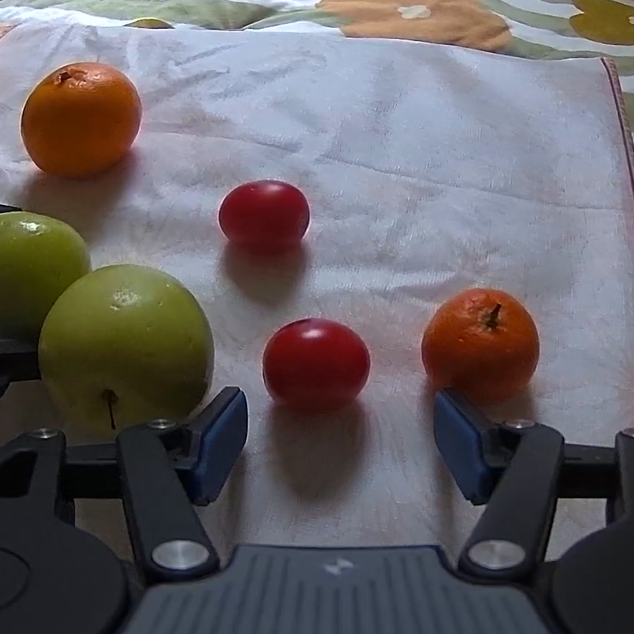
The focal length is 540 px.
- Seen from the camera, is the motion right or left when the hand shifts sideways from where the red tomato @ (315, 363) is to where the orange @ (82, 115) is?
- left
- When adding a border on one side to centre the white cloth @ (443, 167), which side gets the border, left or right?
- right
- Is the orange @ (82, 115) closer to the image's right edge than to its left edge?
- no
